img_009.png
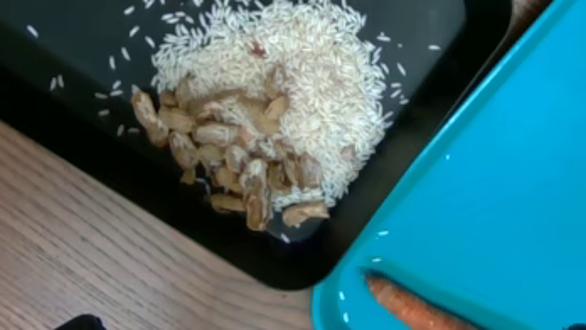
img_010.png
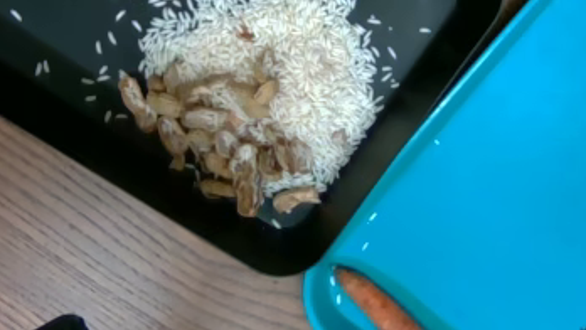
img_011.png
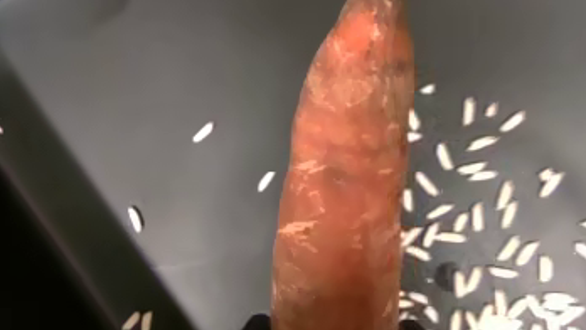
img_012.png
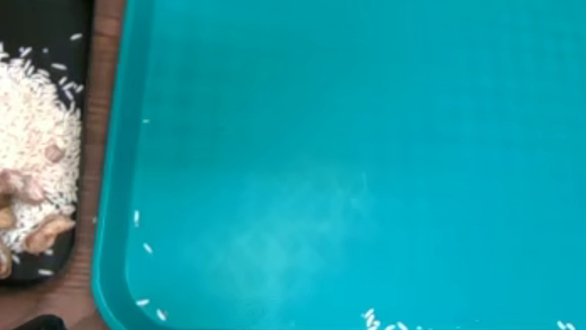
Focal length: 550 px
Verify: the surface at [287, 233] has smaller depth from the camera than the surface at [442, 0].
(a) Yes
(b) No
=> (a) Yes
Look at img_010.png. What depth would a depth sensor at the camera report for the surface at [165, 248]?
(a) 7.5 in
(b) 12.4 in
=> (b) 12.4 in
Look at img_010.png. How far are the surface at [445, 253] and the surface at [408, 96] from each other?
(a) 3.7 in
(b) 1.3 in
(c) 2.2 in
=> (a) 3.7 in
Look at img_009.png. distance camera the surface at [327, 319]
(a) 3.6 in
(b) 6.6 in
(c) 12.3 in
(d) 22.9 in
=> (c) 12.3 in
